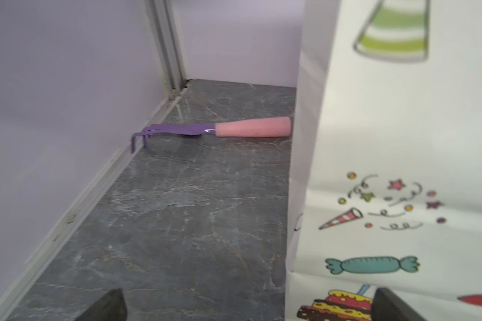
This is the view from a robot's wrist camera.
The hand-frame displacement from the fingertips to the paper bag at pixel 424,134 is 0.058 meters to the right, 0.059 meters up and 0.014 meters forward.
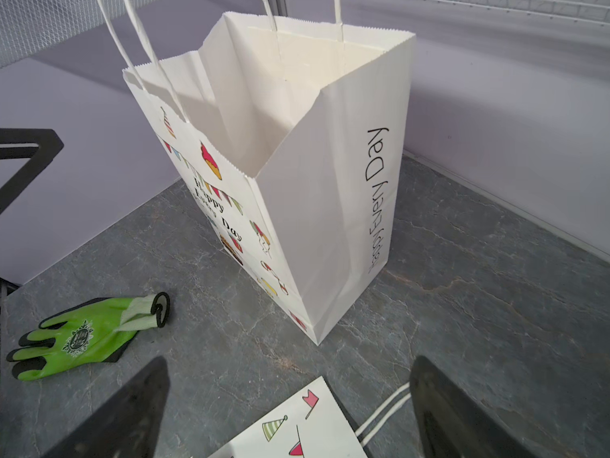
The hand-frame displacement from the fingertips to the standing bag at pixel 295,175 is 0.004 meters to the right, 0.040 meters up and 0.089 meters forward.
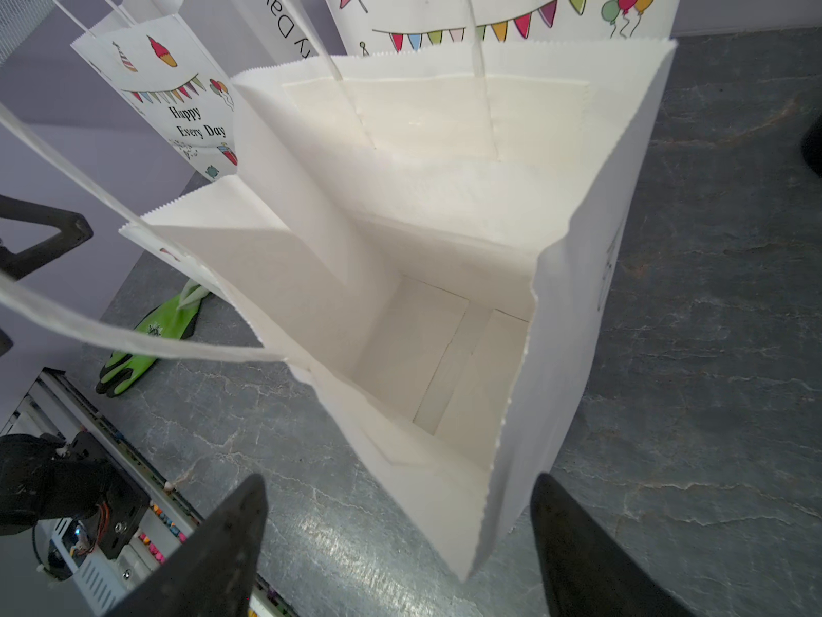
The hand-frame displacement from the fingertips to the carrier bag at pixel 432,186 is 0.021 meters to the right, 0.051 meters up and 0.154 meters forward.
